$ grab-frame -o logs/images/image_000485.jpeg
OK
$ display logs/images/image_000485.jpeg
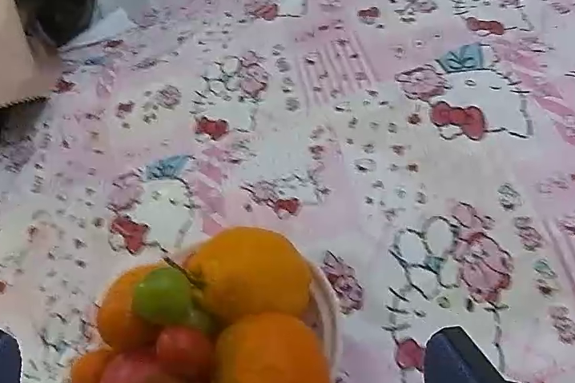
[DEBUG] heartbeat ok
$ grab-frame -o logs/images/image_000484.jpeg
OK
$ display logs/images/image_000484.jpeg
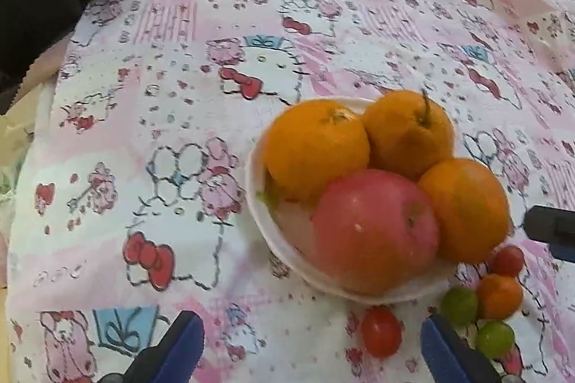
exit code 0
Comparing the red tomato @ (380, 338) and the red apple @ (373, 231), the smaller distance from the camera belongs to the red apple.
